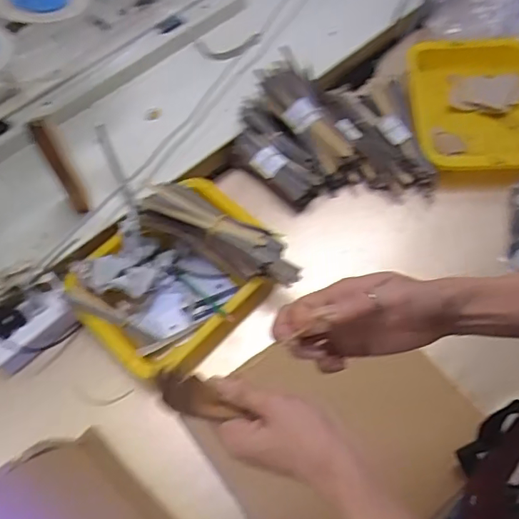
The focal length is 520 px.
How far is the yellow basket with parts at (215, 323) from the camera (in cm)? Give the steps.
Edges: (100, 344), (246, 211)
Actual size ~ 25.8 cm
Size in pixels = sqrt((246 - 100)**2 + (344 - 211)**2) = 197 px
Depth = focal length * actual size / size in pixels = 520 * 25.8 / 197 = 68.1 cm
